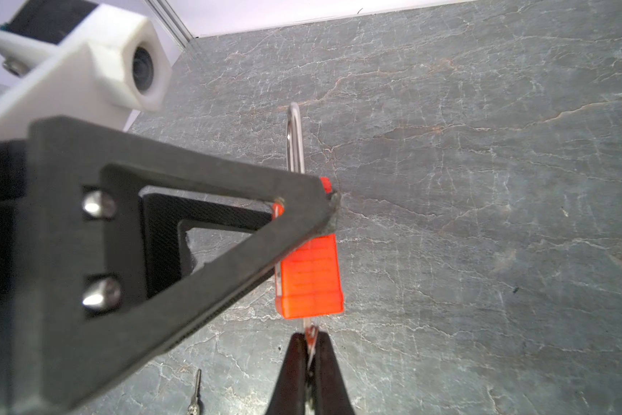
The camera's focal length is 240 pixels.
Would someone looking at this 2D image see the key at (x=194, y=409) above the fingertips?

No.

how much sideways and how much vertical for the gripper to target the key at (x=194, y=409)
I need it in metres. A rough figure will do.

Adjust 0.11m left and 0.19m down.

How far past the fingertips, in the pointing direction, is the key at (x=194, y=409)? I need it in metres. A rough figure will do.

0.07m.

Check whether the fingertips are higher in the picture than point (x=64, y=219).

No.

